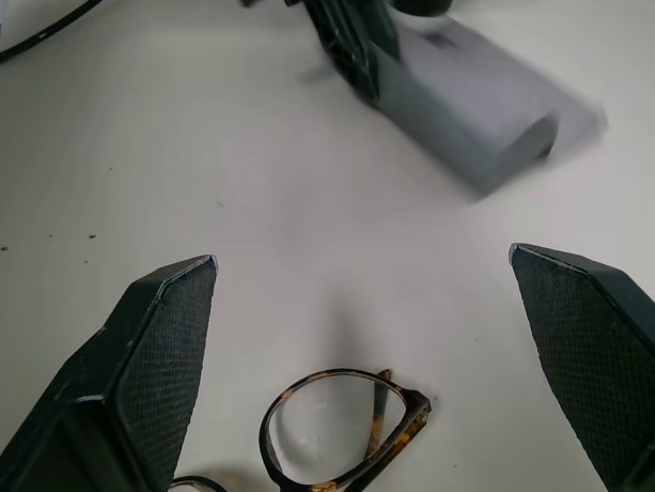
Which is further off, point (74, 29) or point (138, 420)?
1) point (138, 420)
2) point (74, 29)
2)
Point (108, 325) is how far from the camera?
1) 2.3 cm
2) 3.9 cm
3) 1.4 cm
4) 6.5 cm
4)
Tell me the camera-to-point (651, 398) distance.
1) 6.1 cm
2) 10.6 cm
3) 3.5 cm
1)
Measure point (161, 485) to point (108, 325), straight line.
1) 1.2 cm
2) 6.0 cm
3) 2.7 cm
3)
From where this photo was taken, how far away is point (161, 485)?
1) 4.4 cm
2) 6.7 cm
2)
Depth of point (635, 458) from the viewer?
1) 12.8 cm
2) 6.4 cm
2)
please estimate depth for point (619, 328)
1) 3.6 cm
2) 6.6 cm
2)
